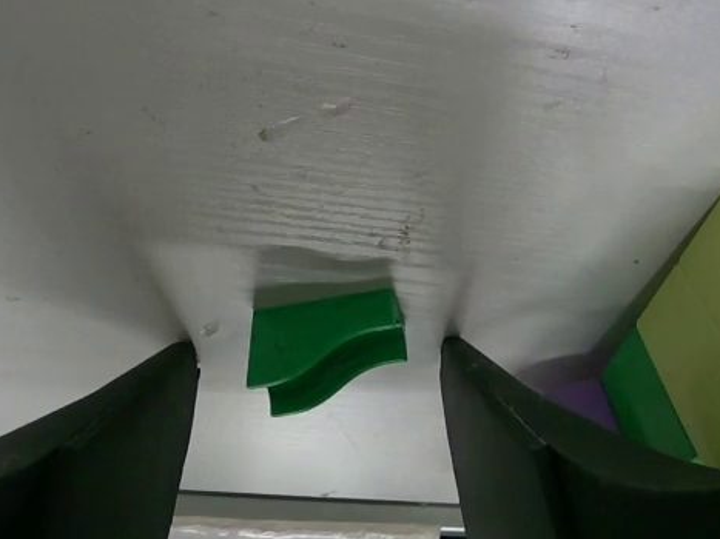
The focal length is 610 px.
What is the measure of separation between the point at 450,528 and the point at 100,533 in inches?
8.18

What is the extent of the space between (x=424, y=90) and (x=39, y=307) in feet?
0.322

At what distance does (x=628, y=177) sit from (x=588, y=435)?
1.86 inches

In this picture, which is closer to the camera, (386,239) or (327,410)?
(386,239)

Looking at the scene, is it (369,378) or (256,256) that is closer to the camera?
(256,256)

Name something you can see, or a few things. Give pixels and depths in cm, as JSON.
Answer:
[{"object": "white table", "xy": [306, 85], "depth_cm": 9.1}, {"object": "small green lego", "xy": [326, 342], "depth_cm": 12.9}]

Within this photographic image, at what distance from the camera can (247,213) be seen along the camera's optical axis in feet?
0.367

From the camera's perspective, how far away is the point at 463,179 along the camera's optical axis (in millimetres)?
107

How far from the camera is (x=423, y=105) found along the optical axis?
94 millimetres

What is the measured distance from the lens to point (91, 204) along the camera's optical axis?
109mm

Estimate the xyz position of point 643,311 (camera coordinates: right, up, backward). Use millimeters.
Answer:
(61, -9, -133)

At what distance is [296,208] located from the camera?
4.38 inches

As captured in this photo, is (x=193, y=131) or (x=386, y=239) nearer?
(x=193, y=131)

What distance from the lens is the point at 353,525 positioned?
0.852ft

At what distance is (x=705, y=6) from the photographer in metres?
0.083

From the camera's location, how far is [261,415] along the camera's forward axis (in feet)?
0.588

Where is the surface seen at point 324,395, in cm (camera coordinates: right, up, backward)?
(-0.8, -2.8, -13.5)
